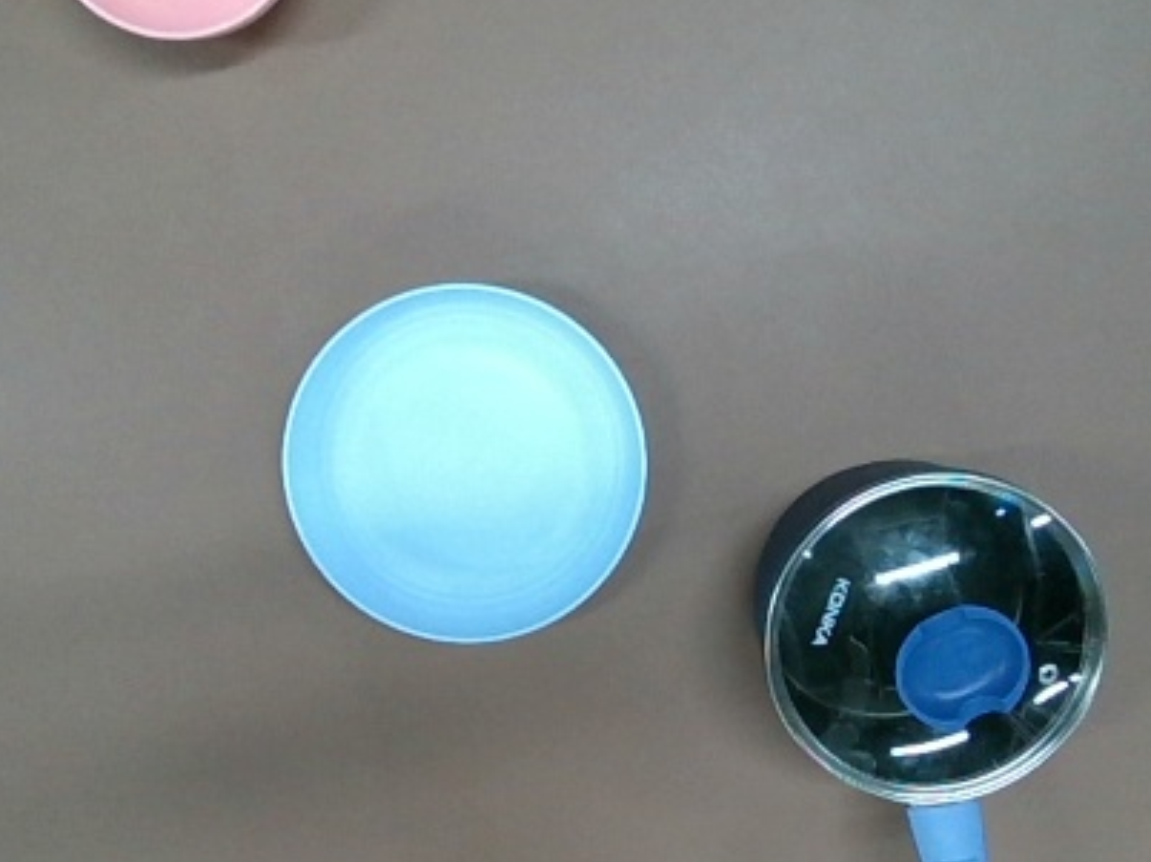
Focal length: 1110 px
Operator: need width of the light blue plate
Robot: 20.0 cm
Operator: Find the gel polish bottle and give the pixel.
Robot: not in this picture
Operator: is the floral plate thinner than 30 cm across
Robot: not in this picture
